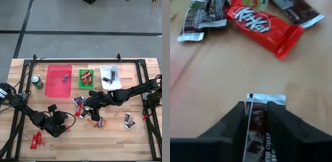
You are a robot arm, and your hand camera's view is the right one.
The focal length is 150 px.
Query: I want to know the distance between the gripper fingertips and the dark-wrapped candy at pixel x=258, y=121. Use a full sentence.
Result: From the end effector fingertips to the dark-wrapped candy at pixel x=258, y=121 it is 17 millimetres.
